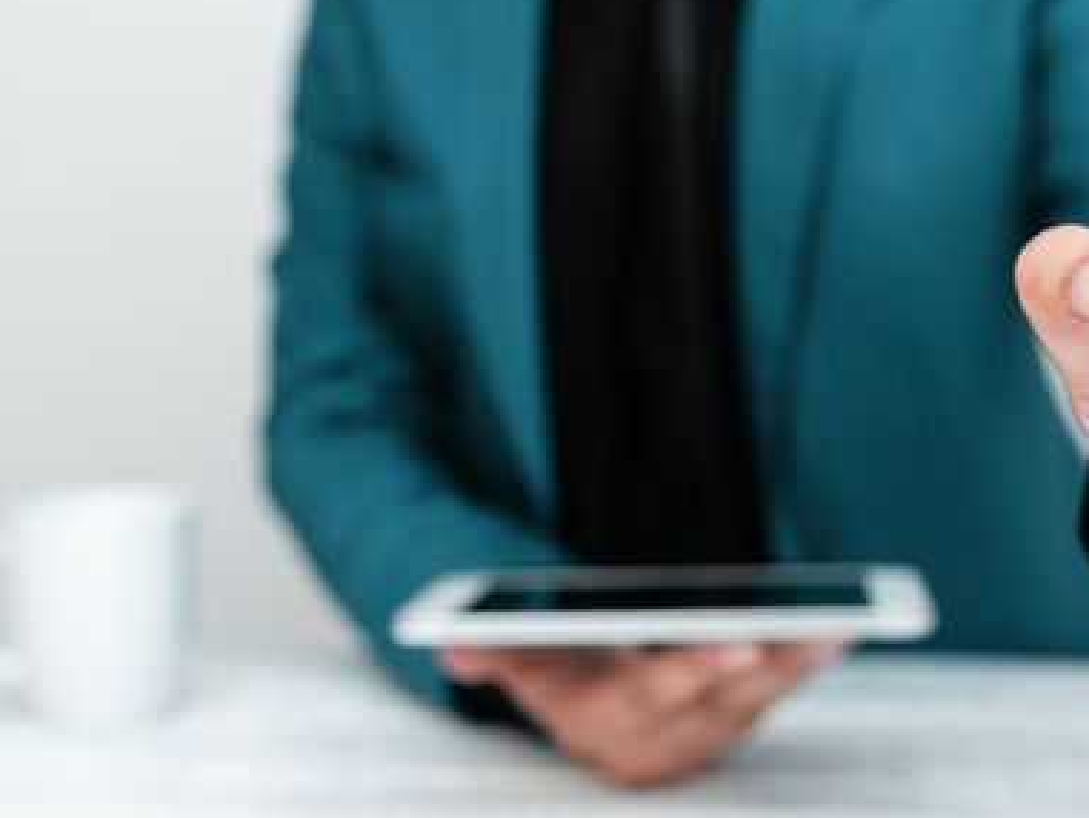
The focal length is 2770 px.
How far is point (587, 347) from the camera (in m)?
1.517
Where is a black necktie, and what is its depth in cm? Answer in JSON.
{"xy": [678, 287], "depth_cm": 149.9}
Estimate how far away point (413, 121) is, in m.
1.523
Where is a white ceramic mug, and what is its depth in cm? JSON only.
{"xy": [84, 602], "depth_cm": 130.9}
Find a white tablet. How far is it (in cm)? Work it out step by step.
Pixel: (667, 604)
Endpoints: (393, 616), (930, 604)
Span in pixels = √((930 − 393)² + (616 − 604)²) = 537 px
Actual span ≈ 22.7 cm
Distance = focal length × actual span ÷ span in pixels = 2770 × 22.7 ÷ 537 = 117.1 cm
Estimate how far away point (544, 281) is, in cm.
152.1
